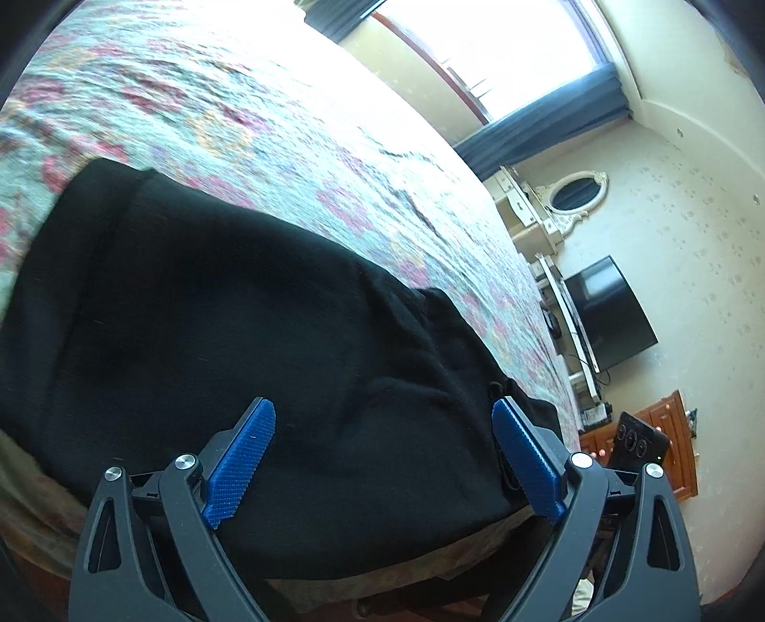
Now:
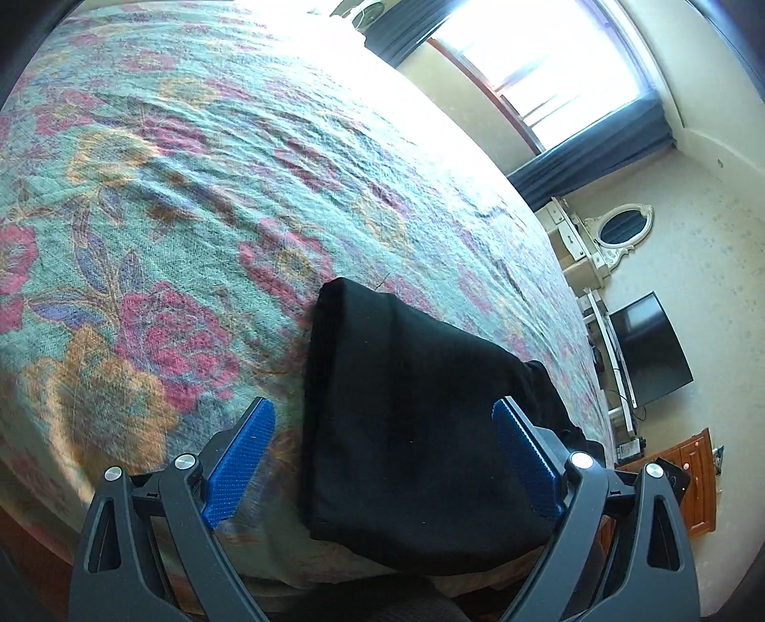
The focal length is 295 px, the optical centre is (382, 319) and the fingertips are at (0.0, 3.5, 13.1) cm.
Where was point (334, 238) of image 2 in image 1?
[143, 145]
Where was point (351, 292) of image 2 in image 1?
[96, 167]
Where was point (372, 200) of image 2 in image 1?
[216, 118]
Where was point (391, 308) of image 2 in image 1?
[143, 179]
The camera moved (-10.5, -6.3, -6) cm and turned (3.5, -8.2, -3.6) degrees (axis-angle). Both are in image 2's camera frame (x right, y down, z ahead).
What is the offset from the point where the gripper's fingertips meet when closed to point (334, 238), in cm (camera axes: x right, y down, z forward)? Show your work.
Same point in image 1: (143, 145)
Lens distortion: too large to triangulate
Depth ≈ 21.5 cm
Right of the camera ≈ -3.6 cm
Down from the camera ≈ -6.1 cm
Offset = (right, down, depth) − fingertips = (-3.6, -6.1, 21.5) − (0.0, 3.5, 13.1) = (-3.6, -9.6, 8.4) cm
Between the fingers? no
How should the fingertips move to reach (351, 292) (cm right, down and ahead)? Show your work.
Same point in image 1: (96, 167)
Lens distortion: too large to triangulate
Depth ≈ 15.7 cm
Right of the camera = (x − centre x) × depth ÷ focal length = (351 − 382) × 15.7 ÷ 295 = -1.6 cm
Down from the camera = (y − centre y) × depth ÷ focal length = (292 − 319) × 15.7 ÷ 295 = -1.4 cm
Offset = (right, down, depth) − fingertips = (-1.6, -1.4, 15.7) − (0.0, 3.5, 13.1) = (-1.6, -4.9, 2.6) cm
Between the fingers? no
